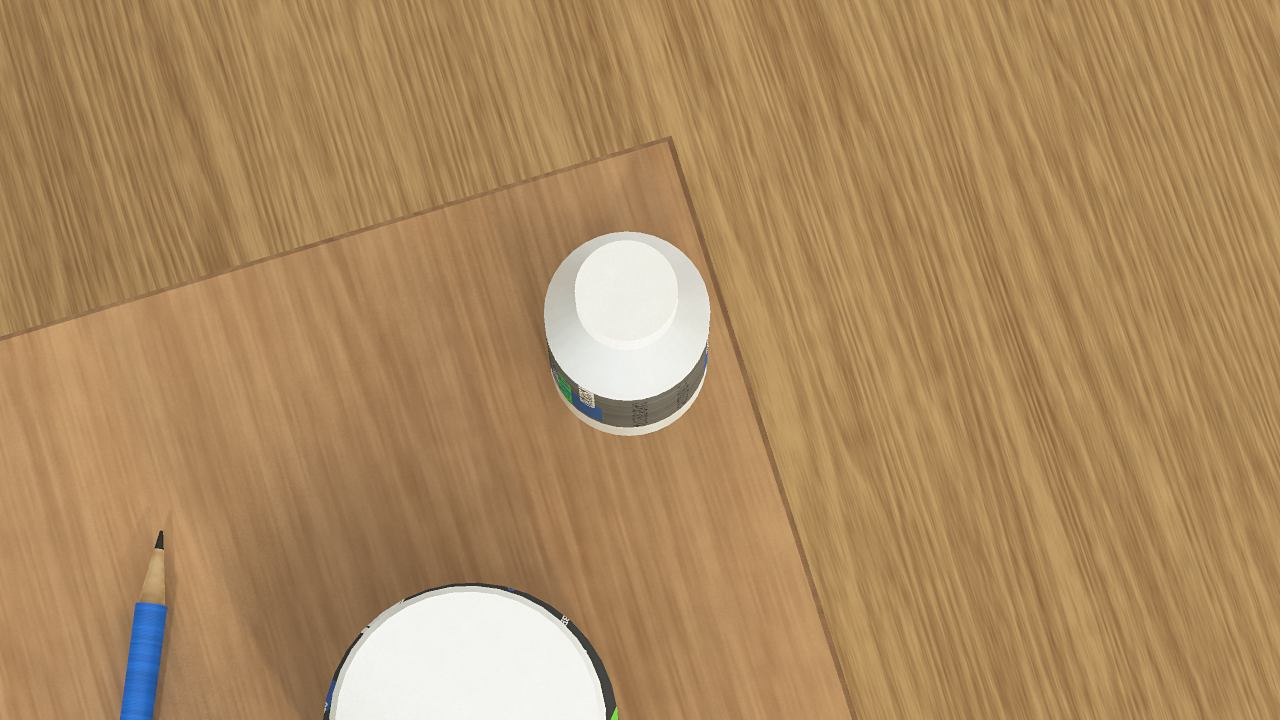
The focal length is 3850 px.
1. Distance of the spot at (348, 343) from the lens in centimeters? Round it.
122 centimeters
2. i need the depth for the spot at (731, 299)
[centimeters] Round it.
206 centimeters
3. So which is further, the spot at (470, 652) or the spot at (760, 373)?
the spot at (760, 373)
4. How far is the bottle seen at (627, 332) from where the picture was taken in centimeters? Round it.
112 centimeters
